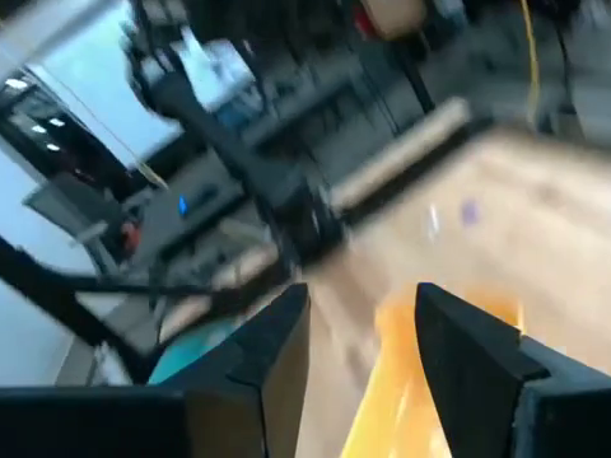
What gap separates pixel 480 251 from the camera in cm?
50.2

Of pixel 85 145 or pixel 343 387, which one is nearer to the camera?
pixel 343 387

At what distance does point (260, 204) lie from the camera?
0.654 meters

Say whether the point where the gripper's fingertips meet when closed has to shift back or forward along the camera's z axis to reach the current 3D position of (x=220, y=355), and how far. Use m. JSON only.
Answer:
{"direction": "back", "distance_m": 0.042}

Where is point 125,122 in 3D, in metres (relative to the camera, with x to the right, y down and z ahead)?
(-1.352, -0.802, 3.175)

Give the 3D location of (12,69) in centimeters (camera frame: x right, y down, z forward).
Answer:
(-214.9, -117.3, 312.4)

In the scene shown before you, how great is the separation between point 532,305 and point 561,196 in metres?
0.173

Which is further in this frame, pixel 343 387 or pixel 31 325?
pixel 31 325

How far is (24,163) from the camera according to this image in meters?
3.306

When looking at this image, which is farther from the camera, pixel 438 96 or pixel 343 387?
pixel 438 96

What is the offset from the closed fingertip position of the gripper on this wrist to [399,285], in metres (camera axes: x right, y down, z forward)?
(0.108, 0.057, 0.435)

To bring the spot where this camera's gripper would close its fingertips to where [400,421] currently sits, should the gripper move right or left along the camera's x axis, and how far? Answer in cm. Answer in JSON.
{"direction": "right", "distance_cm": 7.4}

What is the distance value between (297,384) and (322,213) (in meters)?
0.639

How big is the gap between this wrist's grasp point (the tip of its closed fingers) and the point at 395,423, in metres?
0.332

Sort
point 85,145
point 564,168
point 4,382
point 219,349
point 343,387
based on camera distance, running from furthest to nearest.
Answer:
point 85,145, point 4,382, point 564,168, point 343,387, point 219,349

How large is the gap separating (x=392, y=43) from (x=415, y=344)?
2426mm

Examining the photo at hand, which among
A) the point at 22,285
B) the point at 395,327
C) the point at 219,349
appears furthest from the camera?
the point at 22,285

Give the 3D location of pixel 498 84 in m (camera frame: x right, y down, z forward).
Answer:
(1.350, -1.011, 2.788)

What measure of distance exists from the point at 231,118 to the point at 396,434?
3.507 feet

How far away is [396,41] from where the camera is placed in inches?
95.34

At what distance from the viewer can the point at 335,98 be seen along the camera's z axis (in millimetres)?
1050

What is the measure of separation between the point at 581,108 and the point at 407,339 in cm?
222.4

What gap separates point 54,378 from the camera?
3.008 metres

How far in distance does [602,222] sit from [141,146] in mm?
3295

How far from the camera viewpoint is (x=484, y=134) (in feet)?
2.294

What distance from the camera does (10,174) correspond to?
3182 mm

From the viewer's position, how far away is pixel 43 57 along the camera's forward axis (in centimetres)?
295.7
